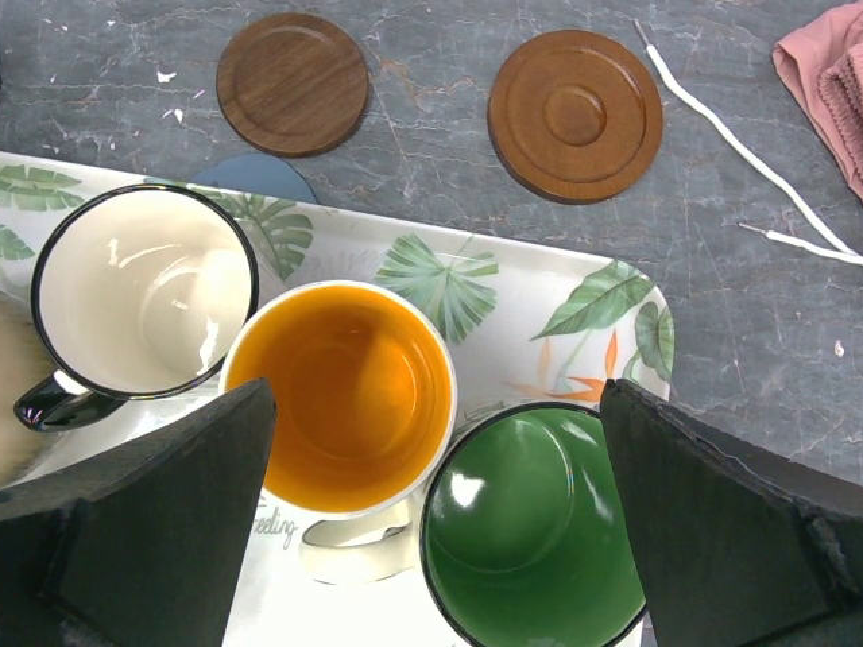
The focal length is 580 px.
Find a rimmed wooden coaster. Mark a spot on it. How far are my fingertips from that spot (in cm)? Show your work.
Where the fingertips would meet: at (435, 391), depth ~ 15.0 cm
Rimmed wooden coaster: at (573, 101), depth ~ 36.2 cm
Forward = object depth - fingertip depth = 36.2 - 15.0 = 21.2 cm
Right of the fingertips ~ 8.4 cm
Down from the fingertips ~ -15.6 cm
Distance = sqrt(forward**2 + right**2 + down**2) = sqrt(21.2**2 + 8.4**2 + (-15.6)**2) = 27.6 cm
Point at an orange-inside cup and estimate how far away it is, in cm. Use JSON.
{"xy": [343, 347], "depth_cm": 32.3}
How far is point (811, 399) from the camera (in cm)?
36.4
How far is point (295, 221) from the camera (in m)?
0.34
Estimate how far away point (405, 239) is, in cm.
34.3
